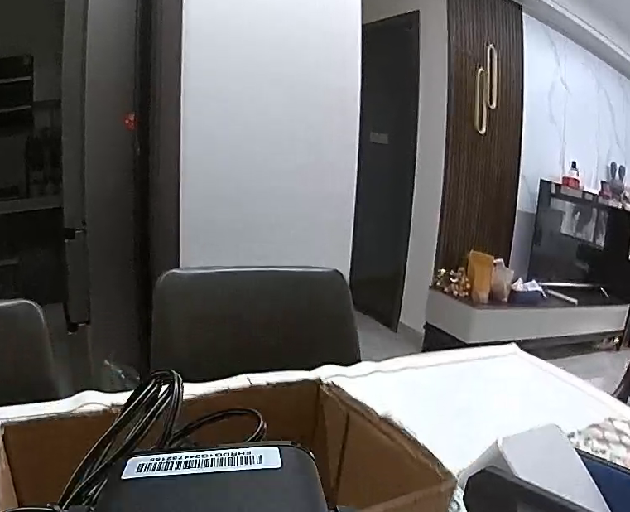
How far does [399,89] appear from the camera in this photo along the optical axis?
3199 millimetres

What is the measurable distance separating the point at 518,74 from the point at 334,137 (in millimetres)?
2022

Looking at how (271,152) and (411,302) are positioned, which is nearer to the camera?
(271,152)

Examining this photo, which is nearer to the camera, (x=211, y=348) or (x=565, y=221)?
(x=211, y=348)

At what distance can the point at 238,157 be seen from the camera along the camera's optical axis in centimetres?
148.7

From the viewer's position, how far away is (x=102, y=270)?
1568 millimetres

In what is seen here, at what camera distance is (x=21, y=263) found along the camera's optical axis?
112.16 inches

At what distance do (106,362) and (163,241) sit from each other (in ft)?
1.711

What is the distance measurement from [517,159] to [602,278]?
1330 mm

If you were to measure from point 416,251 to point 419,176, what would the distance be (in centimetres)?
46.4

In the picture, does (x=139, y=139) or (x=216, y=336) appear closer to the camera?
(x=216, y=336)

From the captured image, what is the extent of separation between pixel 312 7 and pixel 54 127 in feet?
7.211

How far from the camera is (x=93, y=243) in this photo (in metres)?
1.540

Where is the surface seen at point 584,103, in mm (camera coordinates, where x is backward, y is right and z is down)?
(-3357, 2041, -1249)

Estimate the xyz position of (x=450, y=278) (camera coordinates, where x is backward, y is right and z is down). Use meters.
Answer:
(-2.872, 0.782, 0.101)

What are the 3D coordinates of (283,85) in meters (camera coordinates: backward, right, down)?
(-1.515, -0.075, -0.529)

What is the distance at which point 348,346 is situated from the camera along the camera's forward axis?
94.0cm

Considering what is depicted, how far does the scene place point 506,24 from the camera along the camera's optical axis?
2880 millimetres

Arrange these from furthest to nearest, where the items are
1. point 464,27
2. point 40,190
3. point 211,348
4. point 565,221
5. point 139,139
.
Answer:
point 565,221
point 40,190
point 464,27
point 139,139
point 211,348

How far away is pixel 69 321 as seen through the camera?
5.290 ft

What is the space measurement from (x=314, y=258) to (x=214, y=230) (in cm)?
35.6

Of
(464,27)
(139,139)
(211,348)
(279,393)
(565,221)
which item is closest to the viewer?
(279,393)

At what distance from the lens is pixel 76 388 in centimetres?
166.4
